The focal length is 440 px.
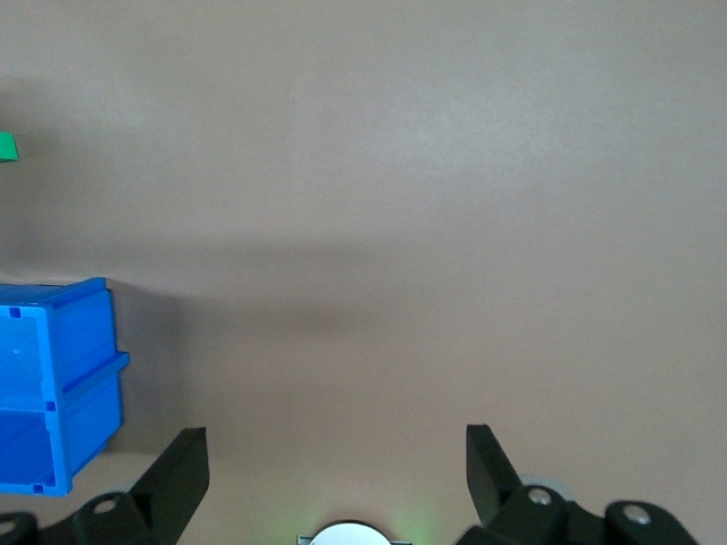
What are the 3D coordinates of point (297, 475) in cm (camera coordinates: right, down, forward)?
(-11.0, 31.8, 69.2)

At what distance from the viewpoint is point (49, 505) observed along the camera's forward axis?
740 mm

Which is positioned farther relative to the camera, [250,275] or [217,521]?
[217,521]

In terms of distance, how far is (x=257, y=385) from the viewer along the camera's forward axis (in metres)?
0.663

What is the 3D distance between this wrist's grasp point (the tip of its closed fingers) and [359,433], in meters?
0.536

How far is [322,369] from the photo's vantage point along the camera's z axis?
0.650 metres

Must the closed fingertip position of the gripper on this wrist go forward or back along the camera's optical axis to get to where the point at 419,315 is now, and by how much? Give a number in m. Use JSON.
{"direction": "forward", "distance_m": 0.457}

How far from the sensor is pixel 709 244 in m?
0.572

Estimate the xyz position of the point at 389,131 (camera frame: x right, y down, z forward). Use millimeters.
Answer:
(30, -186, 570)

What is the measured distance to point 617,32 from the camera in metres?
0.526

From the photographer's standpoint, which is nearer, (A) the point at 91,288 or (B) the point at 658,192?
(B) the point at 658,192

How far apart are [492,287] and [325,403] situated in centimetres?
29.9

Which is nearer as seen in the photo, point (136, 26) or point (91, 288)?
point (136, 26)

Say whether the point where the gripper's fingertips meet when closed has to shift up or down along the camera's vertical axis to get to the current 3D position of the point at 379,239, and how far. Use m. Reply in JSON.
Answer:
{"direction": "up", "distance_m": 0.108}

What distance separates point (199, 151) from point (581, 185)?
0.508m

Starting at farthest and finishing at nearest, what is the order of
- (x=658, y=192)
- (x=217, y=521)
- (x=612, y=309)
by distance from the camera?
(x=217, y=521), (x=612, y=309), (x=658, y=192)

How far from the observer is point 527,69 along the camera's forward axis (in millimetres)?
542

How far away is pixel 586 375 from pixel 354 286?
354 millimetres

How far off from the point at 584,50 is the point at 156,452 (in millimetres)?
842

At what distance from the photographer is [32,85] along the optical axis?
58.9 centimetres

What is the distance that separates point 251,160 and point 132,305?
0.284m

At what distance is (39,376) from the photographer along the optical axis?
671mm

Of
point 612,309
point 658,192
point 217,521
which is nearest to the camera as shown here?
point 658,192

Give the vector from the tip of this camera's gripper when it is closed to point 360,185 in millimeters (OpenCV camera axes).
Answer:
(3, -178, 424)

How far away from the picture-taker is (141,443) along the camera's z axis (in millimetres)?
700

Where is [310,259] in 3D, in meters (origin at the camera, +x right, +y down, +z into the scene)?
(-0.078, -0.021, 0.615)

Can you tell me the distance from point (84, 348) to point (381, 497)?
0.486m
